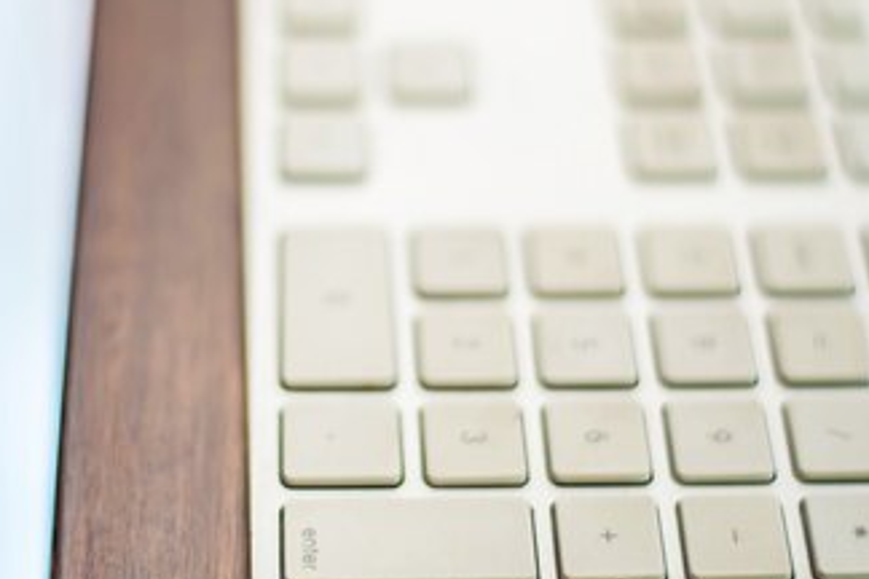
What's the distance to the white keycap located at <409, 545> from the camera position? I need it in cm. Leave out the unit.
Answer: 31
